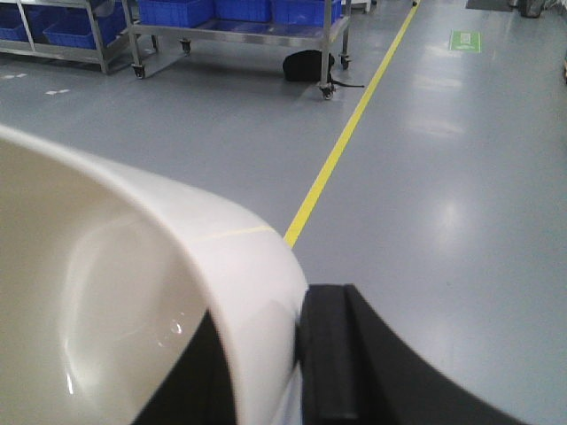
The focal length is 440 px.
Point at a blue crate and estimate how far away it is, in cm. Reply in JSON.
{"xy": [188, 13], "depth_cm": 290.4}
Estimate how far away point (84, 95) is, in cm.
290.9
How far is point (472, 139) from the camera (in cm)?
237.5
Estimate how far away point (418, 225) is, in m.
1.75
